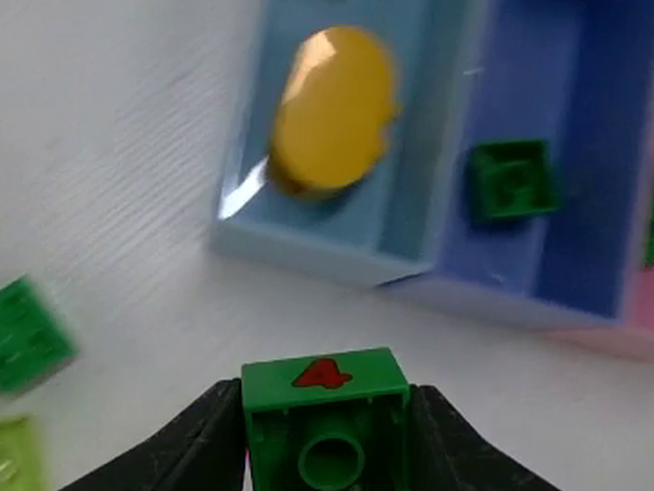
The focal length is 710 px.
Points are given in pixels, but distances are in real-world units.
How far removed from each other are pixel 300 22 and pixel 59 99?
0.338 feet

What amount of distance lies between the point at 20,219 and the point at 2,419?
7.7cm

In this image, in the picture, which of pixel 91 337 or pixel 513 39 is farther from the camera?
pixel 513 39

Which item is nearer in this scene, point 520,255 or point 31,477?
point 31,477

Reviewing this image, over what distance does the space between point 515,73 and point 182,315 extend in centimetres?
18.3

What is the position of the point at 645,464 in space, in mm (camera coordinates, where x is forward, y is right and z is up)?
(321, 151, -103)

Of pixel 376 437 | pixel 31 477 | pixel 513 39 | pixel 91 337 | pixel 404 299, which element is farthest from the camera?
pixel 513 39

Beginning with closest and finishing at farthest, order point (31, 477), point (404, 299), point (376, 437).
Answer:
point (376, 437) < point (31, 477) < point (404, 299)

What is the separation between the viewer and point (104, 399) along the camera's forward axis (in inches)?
10.82

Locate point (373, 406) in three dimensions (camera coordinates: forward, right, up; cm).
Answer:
(13.6, 0.9, -3.1)

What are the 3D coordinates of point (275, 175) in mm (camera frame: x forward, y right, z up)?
(288, -20, 27)

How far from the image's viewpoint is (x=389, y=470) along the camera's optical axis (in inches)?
5.44

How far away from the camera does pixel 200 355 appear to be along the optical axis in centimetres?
28.5

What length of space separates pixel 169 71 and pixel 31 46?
5.3cm

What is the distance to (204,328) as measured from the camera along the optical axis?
0.942 feet

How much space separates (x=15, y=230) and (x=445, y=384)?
186 mm

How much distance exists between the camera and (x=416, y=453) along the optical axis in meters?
0.119

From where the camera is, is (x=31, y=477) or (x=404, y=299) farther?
(x=404, y=299)

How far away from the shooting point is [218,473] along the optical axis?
4.49 inches

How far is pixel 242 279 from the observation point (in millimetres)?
293

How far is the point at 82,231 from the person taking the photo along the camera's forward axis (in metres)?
0.283

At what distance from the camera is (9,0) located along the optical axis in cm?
29.0

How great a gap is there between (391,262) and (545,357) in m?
0.123
